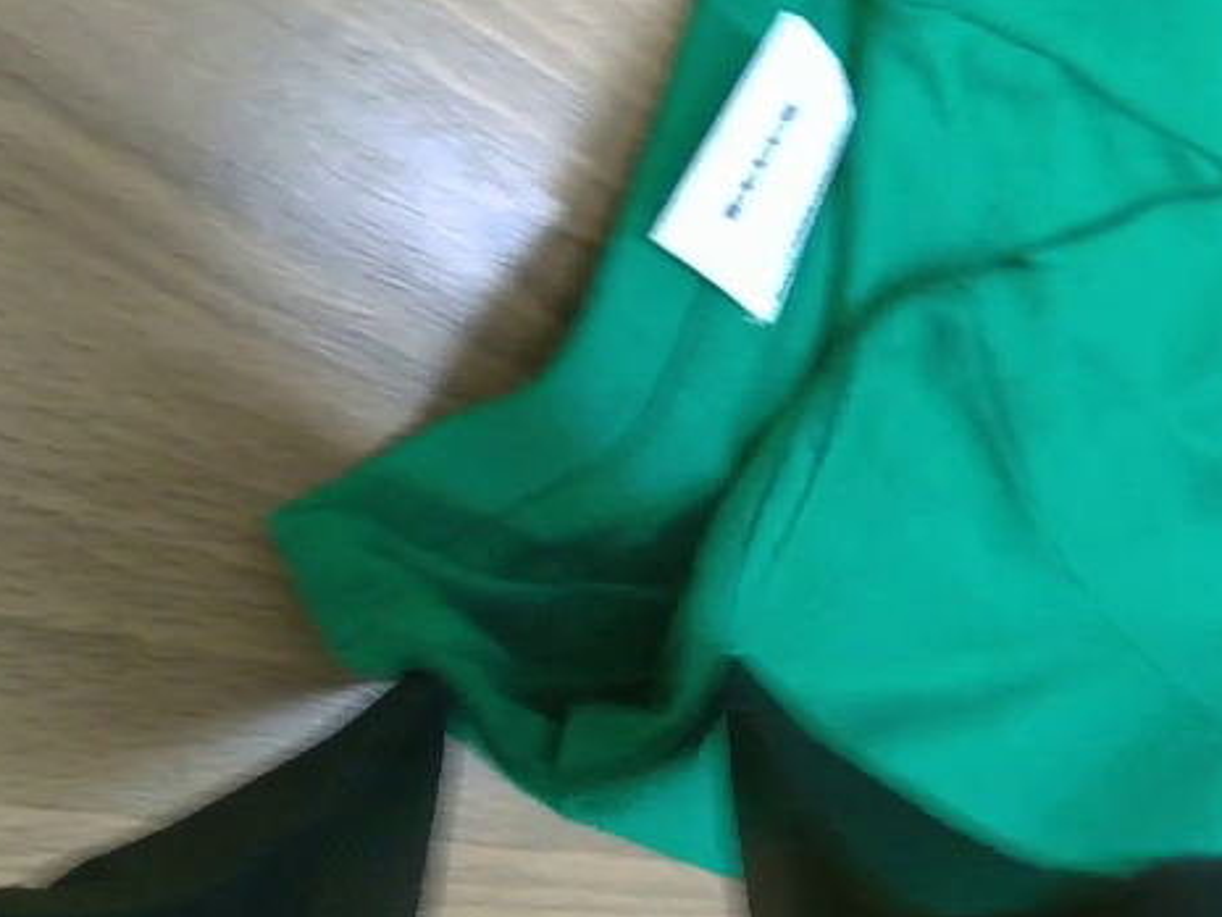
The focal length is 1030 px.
Whats the length of the small white neck tag
[m]
=> 0.035m.
Along the viewing direction, how far away is the green cloth, in m?
=> 0.207m.
